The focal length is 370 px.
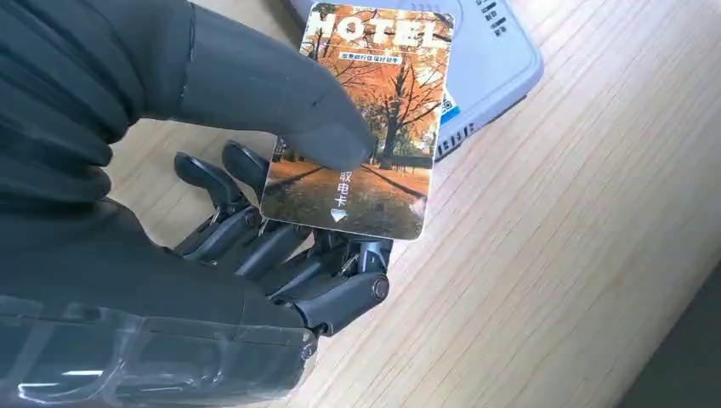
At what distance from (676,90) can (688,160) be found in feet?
0.133

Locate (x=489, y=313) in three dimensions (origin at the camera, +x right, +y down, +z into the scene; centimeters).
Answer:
(6.5, 5.4, 18.6)

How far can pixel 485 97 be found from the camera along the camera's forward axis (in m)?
0.161

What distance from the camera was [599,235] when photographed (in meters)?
0.198

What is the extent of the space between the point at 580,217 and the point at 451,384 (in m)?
0.111

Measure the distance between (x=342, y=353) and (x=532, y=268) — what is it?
0.106 m

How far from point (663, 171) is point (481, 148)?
11.2 centimetres

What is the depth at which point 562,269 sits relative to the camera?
0.193 meters

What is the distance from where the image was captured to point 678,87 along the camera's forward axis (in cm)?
20.8

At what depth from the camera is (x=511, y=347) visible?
188 mm

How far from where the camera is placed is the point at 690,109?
20.9 centimetres

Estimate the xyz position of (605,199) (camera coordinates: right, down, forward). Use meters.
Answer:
(0.133, -0.004, 0.199)

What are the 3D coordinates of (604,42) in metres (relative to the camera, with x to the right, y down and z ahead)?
(0.134, -0.090, 0.200)

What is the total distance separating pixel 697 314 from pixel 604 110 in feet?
0.396

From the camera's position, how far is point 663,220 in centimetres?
20.5

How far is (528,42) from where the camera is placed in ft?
0.538

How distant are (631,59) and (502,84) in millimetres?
100

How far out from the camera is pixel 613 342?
0.648 ft
